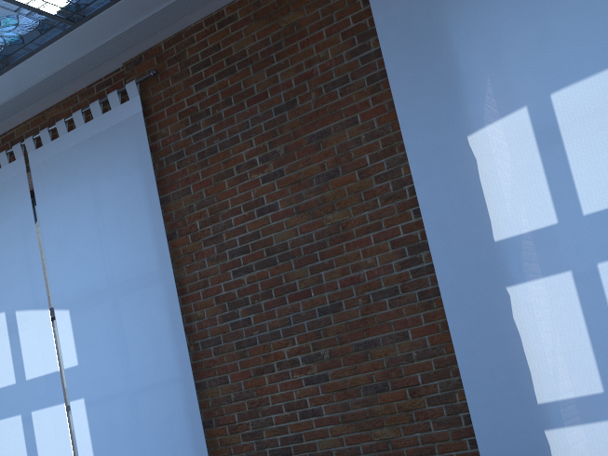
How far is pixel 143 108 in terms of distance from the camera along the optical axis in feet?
19.5

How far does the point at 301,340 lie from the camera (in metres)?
5.10

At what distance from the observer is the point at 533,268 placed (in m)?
4.34

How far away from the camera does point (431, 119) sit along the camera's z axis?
4695 millimetres

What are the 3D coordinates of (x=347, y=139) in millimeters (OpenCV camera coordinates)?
(260, -532, 5047)

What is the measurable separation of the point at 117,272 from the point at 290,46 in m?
1.99

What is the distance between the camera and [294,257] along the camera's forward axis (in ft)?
17.0

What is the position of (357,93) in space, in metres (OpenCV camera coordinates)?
(0.31, -0.80, 5.04)

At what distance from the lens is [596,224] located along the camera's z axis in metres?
4.20

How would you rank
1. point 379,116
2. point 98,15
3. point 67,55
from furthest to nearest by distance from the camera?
point 67,55 > point 98,15 > point 379,116

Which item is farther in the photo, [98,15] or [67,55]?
[67,55]

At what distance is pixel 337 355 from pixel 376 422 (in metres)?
0.46

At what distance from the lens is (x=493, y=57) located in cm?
454

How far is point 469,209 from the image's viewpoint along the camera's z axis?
454cm

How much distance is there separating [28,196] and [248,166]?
2060mm

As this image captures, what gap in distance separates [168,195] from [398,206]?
5.77 feet

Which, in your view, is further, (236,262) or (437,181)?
(236,262)

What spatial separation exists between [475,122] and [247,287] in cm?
178

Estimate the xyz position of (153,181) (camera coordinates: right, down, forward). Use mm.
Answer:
(-1052, -321, 5731)

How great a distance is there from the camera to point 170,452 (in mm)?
5474

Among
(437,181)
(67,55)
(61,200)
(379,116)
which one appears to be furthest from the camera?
(61,200)

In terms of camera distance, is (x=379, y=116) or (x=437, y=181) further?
(x=379, y=116)

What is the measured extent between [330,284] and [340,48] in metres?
1.43
